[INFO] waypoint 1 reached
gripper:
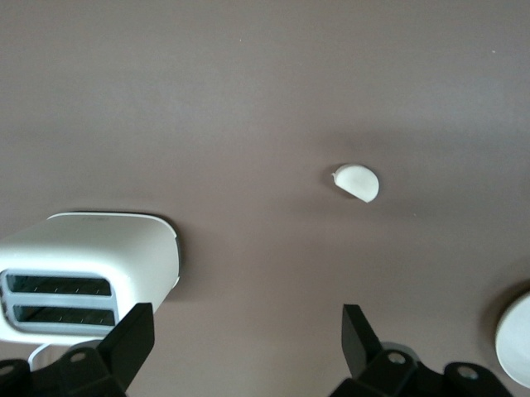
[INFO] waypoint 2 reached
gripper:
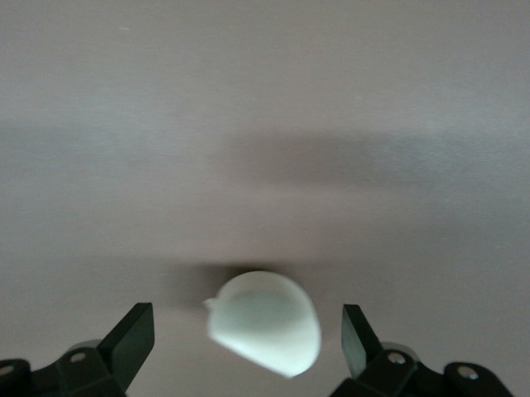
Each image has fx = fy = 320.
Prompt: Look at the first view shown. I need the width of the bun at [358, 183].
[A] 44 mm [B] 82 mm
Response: [A]

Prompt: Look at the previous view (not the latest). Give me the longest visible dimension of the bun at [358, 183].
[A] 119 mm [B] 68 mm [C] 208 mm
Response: [B]

